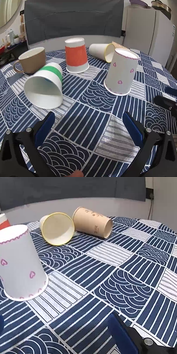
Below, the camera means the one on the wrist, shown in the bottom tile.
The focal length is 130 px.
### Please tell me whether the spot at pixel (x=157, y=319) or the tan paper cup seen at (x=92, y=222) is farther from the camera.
tan paper cup seen at (x=92, y=222)

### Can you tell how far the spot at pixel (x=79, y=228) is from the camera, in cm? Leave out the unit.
33

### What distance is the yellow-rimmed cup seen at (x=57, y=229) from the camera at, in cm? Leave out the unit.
29

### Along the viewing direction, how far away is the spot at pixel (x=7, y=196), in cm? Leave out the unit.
82

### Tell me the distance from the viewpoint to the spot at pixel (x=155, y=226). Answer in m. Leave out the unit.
0.43

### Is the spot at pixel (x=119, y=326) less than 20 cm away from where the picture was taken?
Yes.

